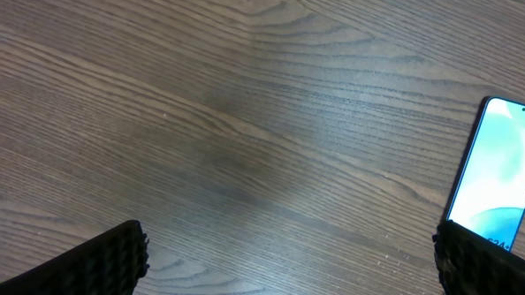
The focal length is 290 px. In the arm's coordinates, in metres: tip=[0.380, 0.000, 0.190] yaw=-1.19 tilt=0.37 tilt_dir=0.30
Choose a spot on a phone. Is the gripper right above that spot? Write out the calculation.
Phone: pixel (511, 137)
Where the gripper would land: (276, 153)
Error right in the image ≈ 0.234 m
Error up in the image ≈ 0.019 m
Image right, in the arm's axes = (cos(yaw), sin(yaw)) = (cos(-1.19), sin(-1.19)) = (0.372, -0.928)
Image up, in the arm's axes = (-sin(yaw), cos(yaw)) = (0.928, 0.372)
Move = error right × image right + error up × image up = 0.234 × (0.372, -0.928) + 0.019 × (0.928, 0.372) = (0.105, -0.210) m
New position = tip + move = (0.380, 0.000) + (0.105, -0.210) = (0.485, -0.210) m
Distance to move = √(0.105² + (-0.210)²) = 0.235 m
Lined up (within 0.02 m)? 0.235 ≥ 0.02, so no
